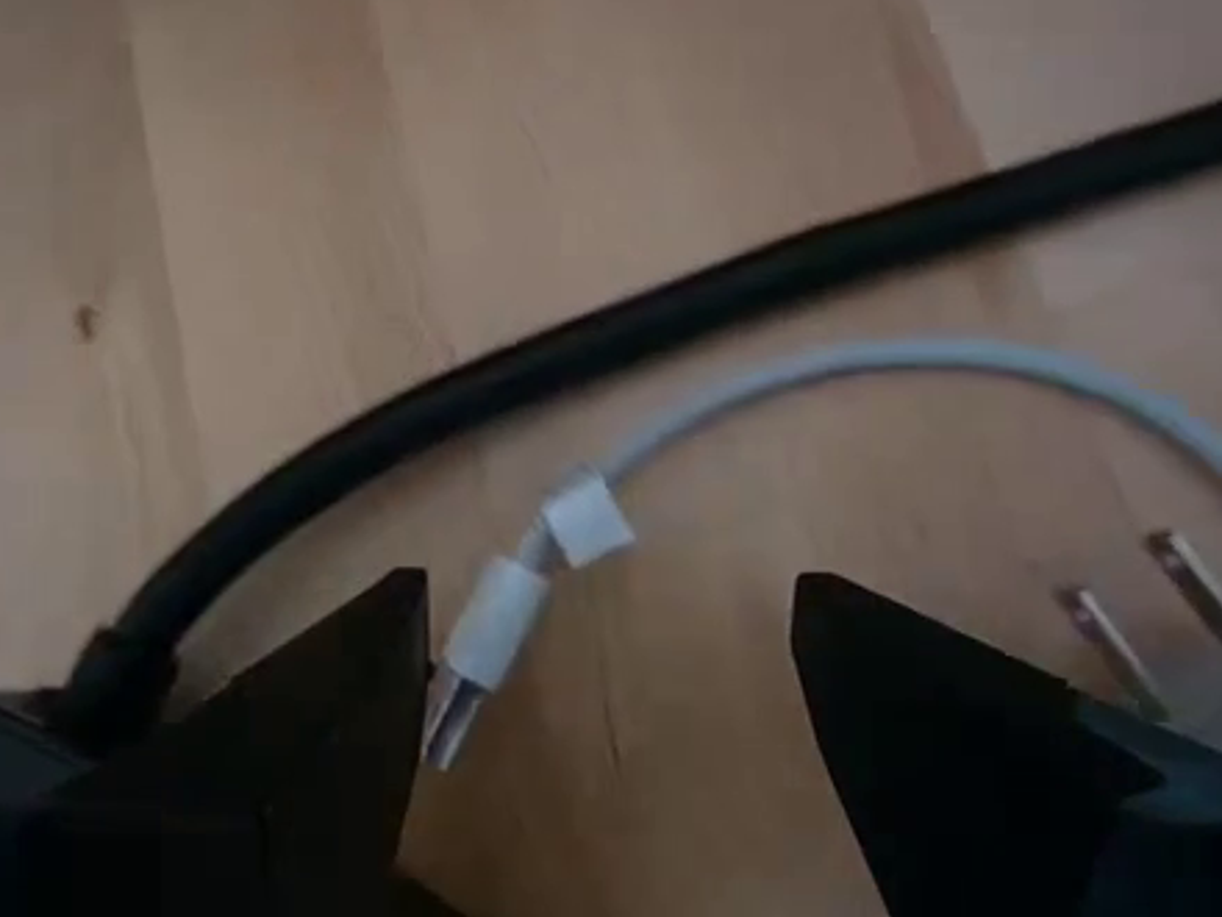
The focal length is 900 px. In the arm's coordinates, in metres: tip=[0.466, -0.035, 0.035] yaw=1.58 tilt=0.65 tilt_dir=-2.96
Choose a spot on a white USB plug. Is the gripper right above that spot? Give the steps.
White USB plug: at (481, 637)
Spot straight below the gripper: (615, 632)
Gap right in the image: about -0.018 m
Gap up in the image: about -0.001 m
Image right, in the arm's axes = (cos(yaw), sin(yaw)) = (cos(1.58), sin(1.58)) = (-0.009, 1.000)
Image up, in the arm's axes = (-sin(yaw), cos(yaw)) = (-1.000, -0.009)
Move = gap right * image right + gap up * image up = -0.018 * (-0.009, 1.000) + (-0.001) * (-1.000, -0.009) = (0.001, -0.018) m
Goal = tip + move = (0.466, -0.035) + (0.001, -0.018) = (0.467, -0.053) m
Distance to move = sqrt(0.001^2 + (-0.018)^2) = 0.018 m
Lined up (within 0.02 m)? 0.018 < 0.02, so yes
